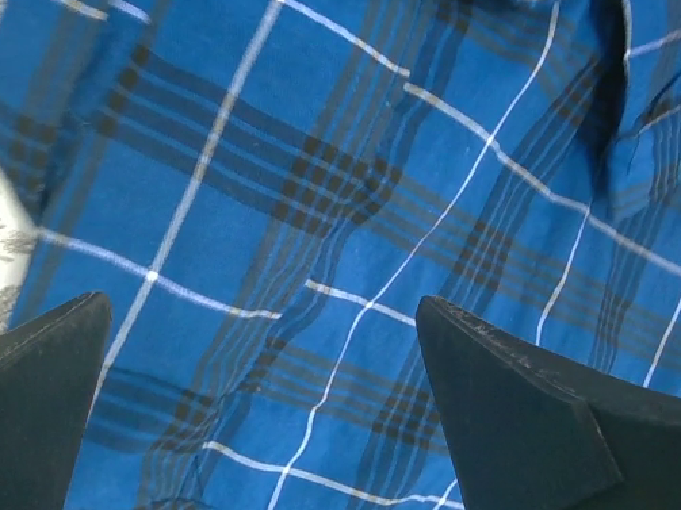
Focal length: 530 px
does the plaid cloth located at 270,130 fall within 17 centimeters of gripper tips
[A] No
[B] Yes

[B]

